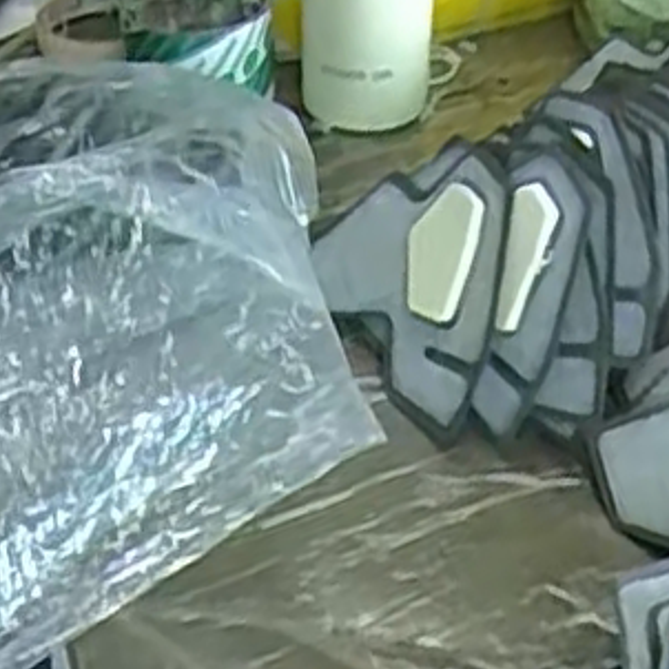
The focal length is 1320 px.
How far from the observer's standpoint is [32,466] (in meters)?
0.36

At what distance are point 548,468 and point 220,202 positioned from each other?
7.00 inches

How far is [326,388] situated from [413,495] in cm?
10.7

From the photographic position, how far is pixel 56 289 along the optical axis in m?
0.38

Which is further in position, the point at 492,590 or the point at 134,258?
the point at 492,590

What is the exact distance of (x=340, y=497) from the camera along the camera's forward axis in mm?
501

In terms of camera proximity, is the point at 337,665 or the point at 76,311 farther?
the point at 337,665

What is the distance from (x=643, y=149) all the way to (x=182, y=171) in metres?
0.20

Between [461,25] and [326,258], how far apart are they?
0.26 meters

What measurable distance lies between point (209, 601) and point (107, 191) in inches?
5.80

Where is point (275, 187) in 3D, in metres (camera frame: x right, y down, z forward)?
(-0.021, -0.053, 0.472)

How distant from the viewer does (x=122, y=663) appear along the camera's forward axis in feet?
1.43

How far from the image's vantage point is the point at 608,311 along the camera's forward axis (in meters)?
0.50

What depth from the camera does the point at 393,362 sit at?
0.55 metres

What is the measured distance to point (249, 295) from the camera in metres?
0.41

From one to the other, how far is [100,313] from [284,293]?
63mm

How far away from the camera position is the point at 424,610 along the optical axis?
45.9 centimetres

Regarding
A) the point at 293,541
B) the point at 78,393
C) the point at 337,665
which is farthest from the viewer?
the point at 293,541

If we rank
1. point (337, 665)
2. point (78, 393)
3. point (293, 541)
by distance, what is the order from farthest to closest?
point (293, 541), point (337, 665), point (78, 393)

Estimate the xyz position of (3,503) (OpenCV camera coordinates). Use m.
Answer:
(-0.086, 0.044, 0.347)

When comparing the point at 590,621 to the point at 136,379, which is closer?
the point at 136,379

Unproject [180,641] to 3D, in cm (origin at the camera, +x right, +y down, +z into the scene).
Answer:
(-5.1, 10.0, 44.4)

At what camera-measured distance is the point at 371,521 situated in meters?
0.49
